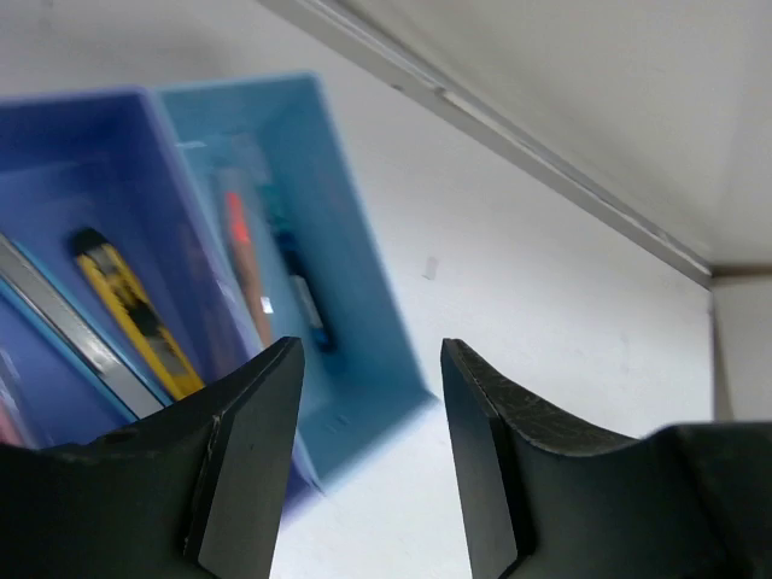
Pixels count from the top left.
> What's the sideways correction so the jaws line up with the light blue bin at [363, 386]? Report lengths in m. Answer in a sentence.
The left-right offset of the light blue bin at [363, 386] with respect to the end effector is 0.009 meters to the left.
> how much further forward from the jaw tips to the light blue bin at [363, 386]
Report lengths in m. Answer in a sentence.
Along the tool axis, the light blue bin at [363, 386] sits beyond the tool tip by 0.047 meters.
